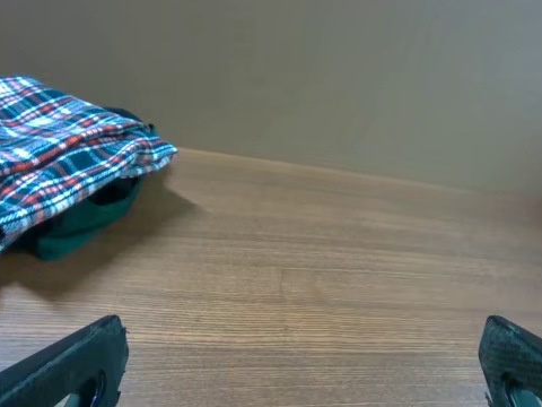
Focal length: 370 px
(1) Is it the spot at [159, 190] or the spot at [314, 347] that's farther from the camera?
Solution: Measured from the camera, the farther of the spot at [159, 190] and the spot at [314, 347] is the spot at [159, 190].
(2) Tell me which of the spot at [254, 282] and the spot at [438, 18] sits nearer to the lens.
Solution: The spot at [254, 282] and the spot at [438, 18] differ in depth, and the closer of them is the spot at [254, 282].
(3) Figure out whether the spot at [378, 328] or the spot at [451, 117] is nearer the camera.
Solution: Looking at the spot at [451, 117] and the spot at [378, 328], what sits nearer the lens is the spot at [378, 328].
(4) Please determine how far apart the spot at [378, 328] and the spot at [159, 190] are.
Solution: A string stretched from the spot at [378, 328] to the spot at [159, 190] would measure 12.3 inches.
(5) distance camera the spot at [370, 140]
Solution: The spot at [370, 140] has a depth from the camera of 24.4 inches.
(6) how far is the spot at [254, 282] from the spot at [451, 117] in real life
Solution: The 3D distance between the spot at [451, 117] and the spot at [254, 282] comes to 18.2 inches.
